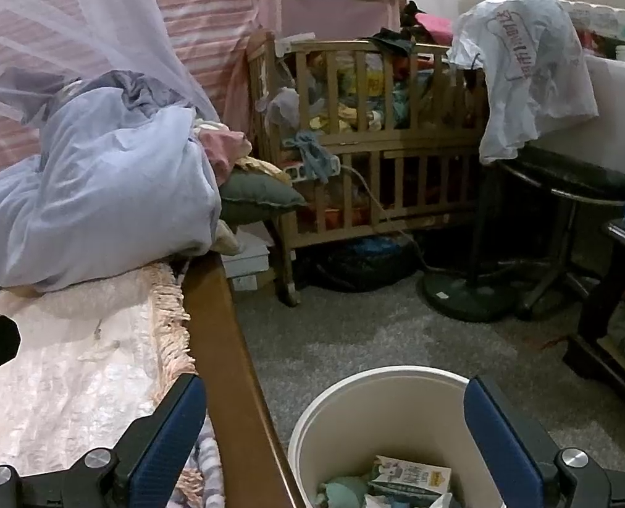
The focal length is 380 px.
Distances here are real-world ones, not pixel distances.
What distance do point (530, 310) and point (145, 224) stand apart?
3.685 ft

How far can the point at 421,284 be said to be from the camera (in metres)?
1.32

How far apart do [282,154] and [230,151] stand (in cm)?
50.8

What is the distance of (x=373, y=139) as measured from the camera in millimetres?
1121

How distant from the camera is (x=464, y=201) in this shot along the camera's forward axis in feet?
4.28

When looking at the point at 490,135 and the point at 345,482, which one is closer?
the point at 345,482

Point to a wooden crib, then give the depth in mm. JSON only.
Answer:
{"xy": [375, 148], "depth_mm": 1134}

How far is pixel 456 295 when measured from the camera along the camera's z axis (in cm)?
118.3

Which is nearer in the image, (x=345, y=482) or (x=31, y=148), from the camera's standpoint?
(x=345, y=482)

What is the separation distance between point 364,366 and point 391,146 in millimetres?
667

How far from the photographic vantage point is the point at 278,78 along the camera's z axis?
0.98 m

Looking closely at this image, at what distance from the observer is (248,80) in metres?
1.49

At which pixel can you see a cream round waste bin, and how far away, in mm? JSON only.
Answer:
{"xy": [326, 434], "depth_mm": 450}

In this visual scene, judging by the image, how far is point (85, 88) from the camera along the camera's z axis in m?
0.59

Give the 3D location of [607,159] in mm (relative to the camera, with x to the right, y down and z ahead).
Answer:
(835, -289, 826)

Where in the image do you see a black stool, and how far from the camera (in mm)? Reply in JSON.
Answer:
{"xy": [561, 186], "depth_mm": 867}

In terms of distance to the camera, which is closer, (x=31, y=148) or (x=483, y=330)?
(x=483, y=330)

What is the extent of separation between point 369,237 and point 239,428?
102.7cm

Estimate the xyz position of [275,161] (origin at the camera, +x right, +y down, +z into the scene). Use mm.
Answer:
(-109, -272, 1098)

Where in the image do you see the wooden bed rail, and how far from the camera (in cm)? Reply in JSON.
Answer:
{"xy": [233, 396], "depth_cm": 34.9}

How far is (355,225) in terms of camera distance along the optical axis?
1.24 m
